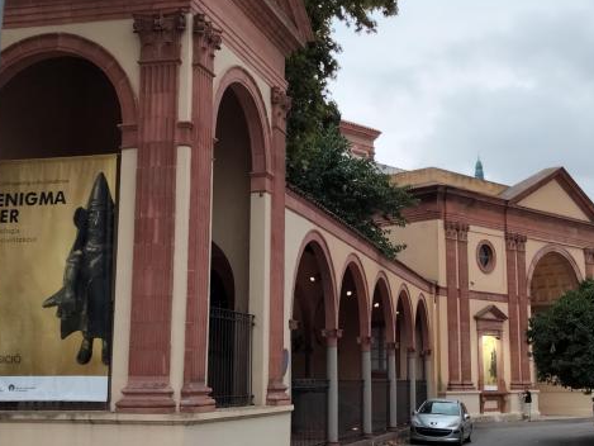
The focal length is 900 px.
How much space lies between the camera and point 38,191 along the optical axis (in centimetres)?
1432

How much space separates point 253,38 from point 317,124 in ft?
16.9

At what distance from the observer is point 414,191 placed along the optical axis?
38.7 metres

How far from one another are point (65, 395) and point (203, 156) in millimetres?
4068

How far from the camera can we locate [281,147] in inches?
678

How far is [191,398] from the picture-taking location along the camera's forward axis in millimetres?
12936

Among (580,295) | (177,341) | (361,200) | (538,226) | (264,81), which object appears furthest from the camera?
(538,226)

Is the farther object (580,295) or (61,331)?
(580,295)

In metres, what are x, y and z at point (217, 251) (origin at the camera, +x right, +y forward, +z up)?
(-1.56, 17.77, -0.56)

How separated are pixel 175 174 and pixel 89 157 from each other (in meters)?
1.61

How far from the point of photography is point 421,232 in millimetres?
39063

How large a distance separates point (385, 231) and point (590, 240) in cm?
1449

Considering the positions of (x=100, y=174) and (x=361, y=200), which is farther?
(x=361, y=200)

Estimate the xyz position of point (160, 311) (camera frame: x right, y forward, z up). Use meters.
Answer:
(-1.95, 12.98, -1.25)

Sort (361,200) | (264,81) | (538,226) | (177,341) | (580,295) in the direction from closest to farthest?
(177,341), (264,81), (580,295), (361,200), (538,226)

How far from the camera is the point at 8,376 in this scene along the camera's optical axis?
13805 mm

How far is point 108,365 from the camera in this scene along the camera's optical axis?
43.7ft

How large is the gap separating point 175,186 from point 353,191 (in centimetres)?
1994

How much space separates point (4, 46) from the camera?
14622 millimetres

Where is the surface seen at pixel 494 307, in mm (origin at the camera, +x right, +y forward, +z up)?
(8888, 40076, -3789)

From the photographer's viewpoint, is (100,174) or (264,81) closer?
(100,174)

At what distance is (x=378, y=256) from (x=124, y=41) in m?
15.1

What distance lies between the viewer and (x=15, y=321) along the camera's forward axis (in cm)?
1404
